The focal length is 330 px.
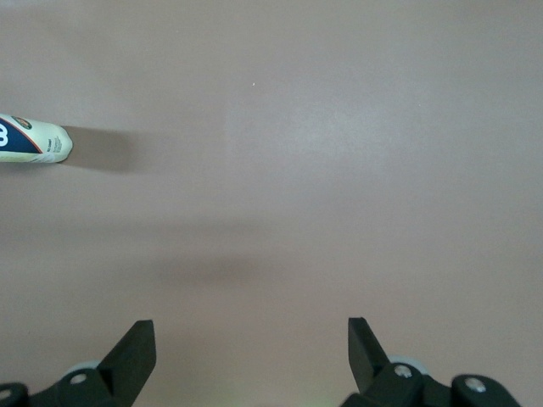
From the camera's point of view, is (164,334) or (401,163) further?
(164,334)

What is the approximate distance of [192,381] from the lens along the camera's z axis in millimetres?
685

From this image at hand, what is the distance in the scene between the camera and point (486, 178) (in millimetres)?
630

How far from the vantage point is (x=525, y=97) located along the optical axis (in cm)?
61.3

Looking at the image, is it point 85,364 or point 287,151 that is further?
point 85,364

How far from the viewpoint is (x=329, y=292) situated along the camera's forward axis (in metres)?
0.660

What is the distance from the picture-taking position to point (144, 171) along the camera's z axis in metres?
0.639

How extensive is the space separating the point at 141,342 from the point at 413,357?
0.688 metres

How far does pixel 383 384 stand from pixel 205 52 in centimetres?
63.5

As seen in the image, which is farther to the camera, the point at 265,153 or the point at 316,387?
the point at 316,387

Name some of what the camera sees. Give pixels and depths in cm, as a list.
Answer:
- can (36, 142): 52.7 cm

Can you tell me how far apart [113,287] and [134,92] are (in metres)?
0.391

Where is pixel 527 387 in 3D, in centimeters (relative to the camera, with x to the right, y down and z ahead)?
(52.6, 37.8, 67.6)

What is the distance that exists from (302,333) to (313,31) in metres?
0.589

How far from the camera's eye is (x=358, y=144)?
0.627m

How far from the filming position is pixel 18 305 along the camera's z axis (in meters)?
0.671

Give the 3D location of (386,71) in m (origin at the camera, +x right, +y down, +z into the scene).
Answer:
(0.212, -0.250, 0.611)

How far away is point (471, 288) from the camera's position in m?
0.655
